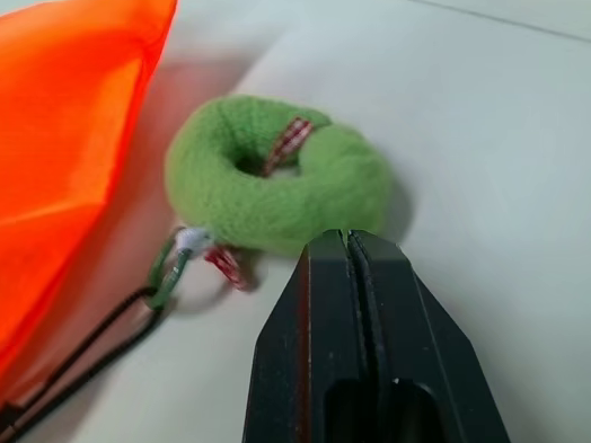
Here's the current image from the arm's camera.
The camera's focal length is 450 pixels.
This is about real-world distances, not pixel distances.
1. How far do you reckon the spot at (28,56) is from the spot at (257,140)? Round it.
8 centimeters.
